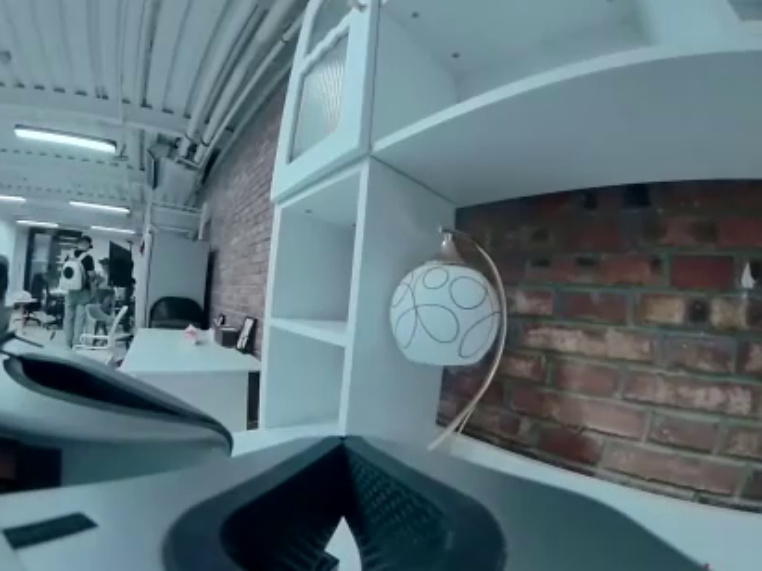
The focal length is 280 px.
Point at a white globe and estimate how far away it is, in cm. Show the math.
Pixel: (445, 310)
Edges: (444, 264), (444, 364)
Span in pixels = 364 - 264 = 100 px
Real span ≈ 10.9 cm
Depth = focal length × real span / span in pixels = 280 × 10.9 / 100 = 30.5 cm
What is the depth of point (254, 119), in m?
1.913
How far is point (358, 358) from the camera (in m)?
0.358
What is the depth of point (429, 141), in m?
0.303
